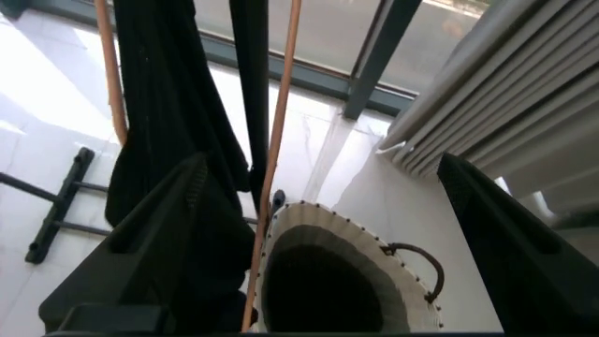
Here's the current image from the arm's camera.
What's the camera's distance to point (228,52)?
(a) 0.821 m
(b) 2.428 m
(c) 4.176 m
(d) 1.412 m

d

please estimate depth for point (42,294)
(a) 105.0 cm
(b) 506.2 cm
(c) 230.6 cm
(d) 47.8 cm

a

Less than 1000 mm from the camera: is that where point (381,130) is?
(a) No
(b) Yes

a

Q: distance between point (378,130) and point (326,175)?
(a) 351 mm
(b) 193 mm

a

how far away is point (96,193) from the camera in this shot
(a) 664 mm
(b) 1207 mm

b

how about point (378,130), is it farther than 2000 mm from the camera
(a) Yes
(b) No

b

